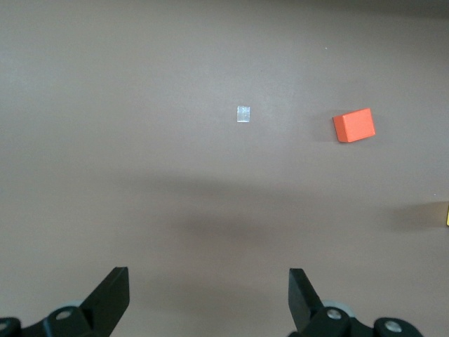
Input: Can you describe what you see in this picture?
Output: Two black gripper fingers reach in from the bottom of the view over a smooth grey surface, with an orange-red block on the right, a small pale square near the middle and a bit of something yellow at the right edge.
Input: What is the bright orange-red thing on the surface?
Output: It is a small block, roughly cube-shaped.
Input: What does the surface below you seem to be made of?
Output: It looks like a smooth, slightly shiny painted or coated material.
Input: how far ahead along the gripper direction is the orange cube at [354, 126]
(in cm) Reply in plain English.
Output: Looking down the gripper's axis, the fingertips are behind the orange cube at [354, 126] by 32.4cm.
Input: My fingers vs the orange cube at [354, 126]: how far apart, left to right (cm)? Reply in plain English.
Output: The left/right gap between the gripper fingers and the orange cube at [354, 126] measures 23.5cm to the right.
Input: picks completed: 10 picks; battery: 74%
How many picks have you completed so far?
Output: 10 picks
